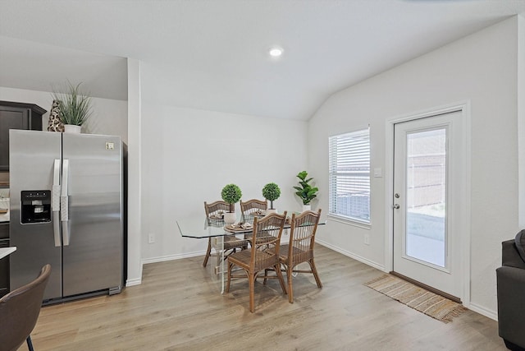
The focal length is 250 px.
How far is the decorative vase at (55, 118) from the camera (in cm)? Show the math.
Opposite edges: (55, 99), (53, 131)
Real size ~ 37.1 cm
Size in the image = sqrt((55 - 53)**2 + (131 - 99)**2) = 32 px
Distance from the camera = focal length * real size / size in the image = 250 * 37.1 / 32 = 289.8 cm
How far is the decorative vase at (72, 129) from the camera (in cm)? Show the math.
Opposite edges: (64, 128), (81, 129)
Real size ~ 19.8 cm
Size in the image = sqrt((81 - 64)**2 + (129 - 128)**2) = 17 px
Distance from the camera = focal length * real size / size in the image = 250 * 19.8 / 17 = 291.2 cm
